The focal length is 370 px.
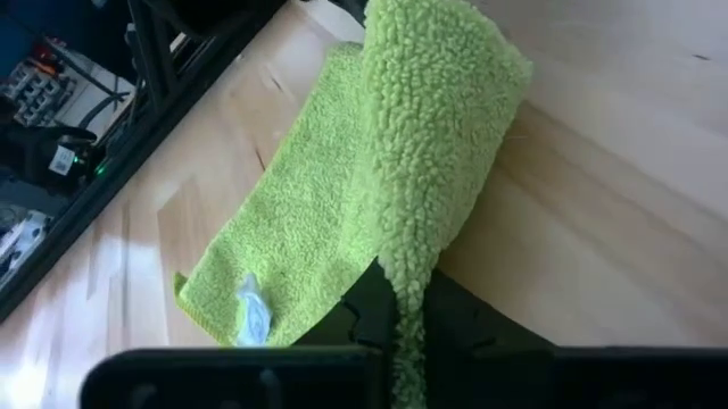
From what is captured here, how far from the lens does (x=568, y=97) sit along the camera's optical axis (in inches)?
4.69

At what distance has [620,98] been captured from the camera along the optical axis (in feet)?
0.359

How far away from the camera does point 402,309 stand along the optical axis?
8.2 cm

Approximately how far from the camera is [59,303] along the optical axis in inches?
10.83

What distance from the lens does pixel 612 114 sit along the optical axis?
0.357 ft

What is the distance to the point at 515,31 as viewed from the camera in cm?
14.3

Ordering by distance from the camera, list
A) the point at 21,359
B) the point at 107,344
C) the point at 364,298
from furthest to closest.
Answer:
1. the point at 21,359
2. the point at 107,344
3. the point at 364,298

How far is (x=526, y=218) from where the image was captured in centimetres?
11.2

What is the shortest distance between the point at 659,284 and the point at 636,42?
0.248 feet

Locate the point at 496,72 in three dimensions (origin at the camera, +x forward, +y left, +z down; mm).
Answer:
(96, -34, -36)

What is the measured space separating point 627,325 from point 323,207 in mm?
99

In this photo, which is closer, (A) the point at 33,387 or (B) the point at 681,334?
(B) the point at 681,334

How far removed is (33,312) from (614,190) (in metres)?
0.400

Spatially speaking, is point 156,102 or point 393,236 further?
point 156,102

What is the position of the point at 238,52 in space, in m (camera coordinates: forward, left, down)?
(0.285, 0.100, -0.121)

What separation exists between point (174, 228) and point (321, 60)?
0.137 metres

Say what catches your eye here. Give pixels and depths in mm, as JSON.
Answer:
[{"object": "lime-green towel", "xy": [408, 330], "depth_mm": 81}, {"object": "small white tag", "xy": [253, 308], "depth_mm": 134}]

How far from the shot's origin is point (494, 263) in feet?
0.368
